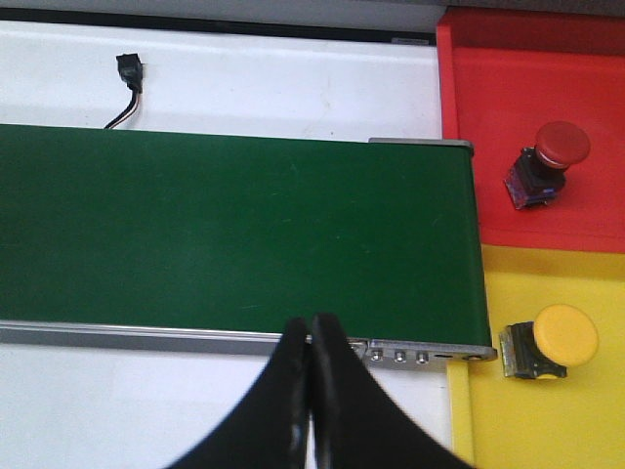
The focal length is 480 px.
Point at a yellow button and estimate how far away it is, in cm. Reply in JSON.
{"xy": [552, 342], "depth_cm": 29.2}
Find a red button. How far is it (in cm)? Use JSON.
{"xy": [546, 161], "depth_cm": 36.0}
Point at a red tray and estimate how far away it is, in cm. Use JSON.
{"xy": [487, 98], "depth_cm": 47.1}
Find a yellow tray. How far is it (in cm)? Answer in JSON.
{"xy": [546, 421], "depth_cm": 34.2}
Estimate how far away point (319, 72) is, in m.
0.485
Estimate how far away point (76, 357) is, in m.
0.362
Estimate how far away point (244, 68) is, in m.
0.485
